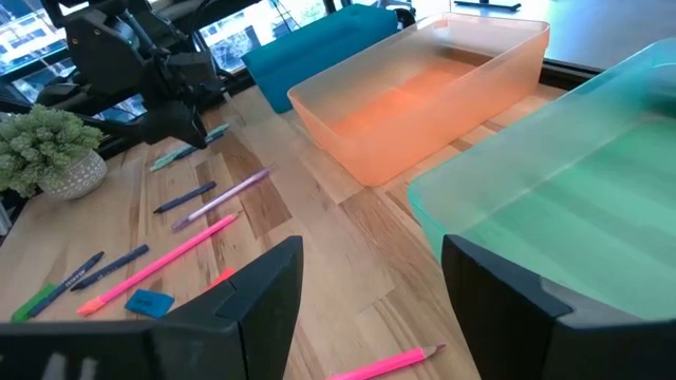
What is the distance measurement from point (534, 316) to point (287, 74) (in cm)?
53.0

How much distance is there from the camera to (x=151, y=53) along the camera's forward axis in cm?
39.8

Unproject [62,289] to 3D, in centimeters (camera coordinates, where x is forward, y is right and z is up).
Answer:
(38.2, -32.0, -11.2)

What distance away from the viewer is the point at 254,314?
0.207 feet

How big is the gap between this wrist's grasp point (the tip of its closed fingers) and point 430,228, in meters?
0.126

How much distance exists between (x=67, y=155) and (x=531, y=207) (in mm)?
622

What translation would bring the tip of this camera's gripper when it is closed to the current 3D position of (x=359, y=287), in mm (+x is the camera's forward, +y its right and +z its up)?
(160, 1, -58)

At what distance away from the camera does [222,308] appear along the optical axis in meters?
0.062

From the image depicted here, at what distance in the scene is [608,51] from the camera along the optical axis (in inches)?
15.44

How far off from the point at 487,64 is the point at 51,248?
1.952ft

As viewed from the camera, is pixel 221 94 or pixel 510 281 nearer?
pixel 510 281

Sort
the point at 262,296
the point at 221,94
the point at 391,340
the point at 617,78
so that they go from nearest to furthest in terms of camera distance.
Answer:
the point at 262,296 < the point at 391,340 < the point at 617,78 < the point at 221,94

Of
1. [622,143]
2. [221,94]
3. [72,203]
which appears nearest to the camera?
[622,143]

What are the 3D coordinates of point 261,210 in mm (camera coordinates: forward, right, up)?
(382, -93, -22)

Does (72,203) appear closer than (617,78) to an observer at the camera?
No

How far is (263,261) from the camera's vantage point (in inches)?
3.35

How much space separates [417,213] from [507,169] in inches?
3.67

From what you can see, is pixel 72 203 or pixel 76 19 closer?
pixel 76 19

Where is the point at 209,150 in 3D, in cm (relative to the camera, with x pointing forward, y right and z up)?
(54.4, -21.6, 6.4)

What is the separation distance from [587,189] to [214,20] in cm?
109.2

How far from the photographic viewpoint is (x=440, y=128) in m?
0.346

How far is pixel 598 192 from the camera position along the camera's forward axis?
264 millimetres

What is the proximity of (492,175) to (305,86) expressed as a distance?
0.278 metres

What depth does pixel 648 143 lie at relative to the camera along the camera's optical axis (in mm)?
283

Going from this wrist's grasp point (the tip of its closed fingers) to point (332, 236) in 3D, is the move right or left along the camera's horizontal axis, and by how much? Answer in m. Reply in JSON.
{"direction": "left", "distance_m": 0.023}

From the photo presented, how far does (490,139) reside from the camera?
0.244m

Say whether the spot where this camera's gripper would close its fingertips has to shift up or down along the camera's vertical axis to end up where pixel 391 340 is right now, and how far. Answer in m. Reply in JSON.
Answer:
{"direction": "down", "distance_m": 0.083}
